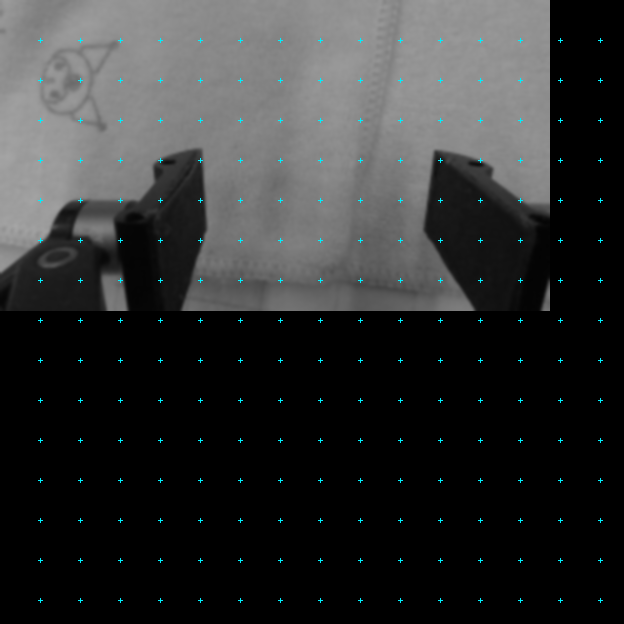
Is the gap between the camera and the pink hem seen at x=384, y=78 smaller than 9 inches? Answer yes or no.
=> yes
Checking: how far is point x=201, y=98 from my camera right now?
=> 5.1 inches
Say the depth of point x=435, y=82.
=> 4.9 inches
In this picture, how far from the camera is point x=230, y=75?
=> 5.1 inches
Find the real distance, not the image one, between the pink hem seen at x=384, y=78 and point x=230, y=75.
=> 2.0 inches
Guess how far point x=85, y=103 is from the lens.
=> 5.2 inches
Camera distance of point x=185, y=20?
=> 5.2 inches
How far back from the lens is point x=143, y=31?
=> 5.2 inches
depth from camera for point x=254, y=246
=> 5.0 inches
